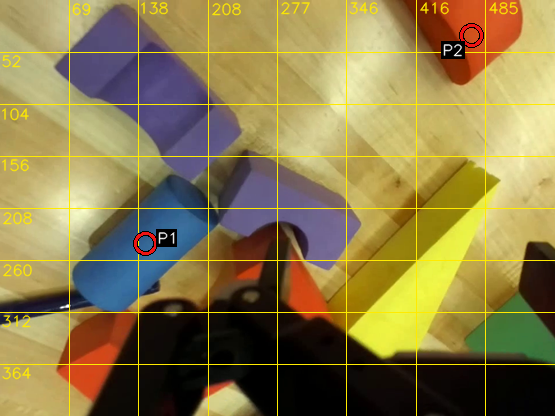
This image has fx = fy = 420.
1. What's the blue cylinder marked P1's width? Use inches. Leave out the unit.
1.4
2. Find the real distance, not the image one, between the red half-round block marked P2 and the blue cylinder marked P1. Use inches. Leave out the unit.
7.9
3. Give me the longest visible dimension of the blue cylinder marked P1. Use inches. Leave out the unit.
3.3
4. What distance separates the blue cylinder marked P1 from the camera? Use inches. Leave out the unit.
8.8
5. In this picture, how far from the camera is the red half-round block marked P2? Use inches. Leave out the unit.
8.6
